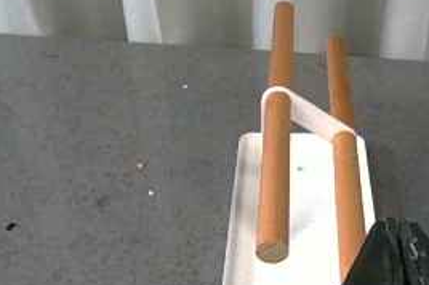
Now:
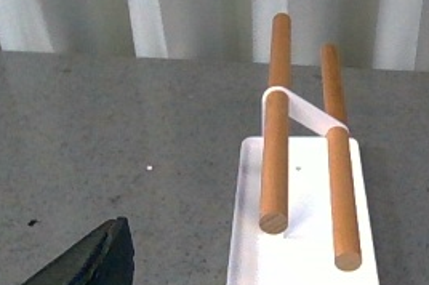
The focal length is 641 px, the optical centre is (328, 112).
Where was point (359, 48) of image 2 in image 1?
[366, 34]
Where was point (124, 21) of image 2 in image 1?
[116, 4]
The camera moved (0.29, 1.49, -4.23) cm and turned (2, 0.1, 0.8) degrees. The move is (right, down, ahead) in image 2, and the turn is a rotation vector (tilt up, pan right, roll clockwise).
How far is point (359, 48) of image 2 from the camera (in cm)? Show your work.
Same point in image 1: (366, 34)
Lens distortion: small
Without the rotation = (366, 34) rotated by (-2, -0.1, -0.8) degrees = (364, 56)
Parallax in y = 56 - 48 = 8 px, too small to triangulate
Estimated depth ≈ 77.0 cm
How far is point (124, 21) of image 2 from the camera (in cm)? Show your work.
Same point in image 1: (116, 4)
Lens distortion: small
Without the rotation = (116, 4) rotated by (-2, -0.1, -0.8) degrees = (115, 30)
Parallax in x = 115 - 124 = -9 px, too small to triangulate
Estimated depth ≈ 76.3 cm
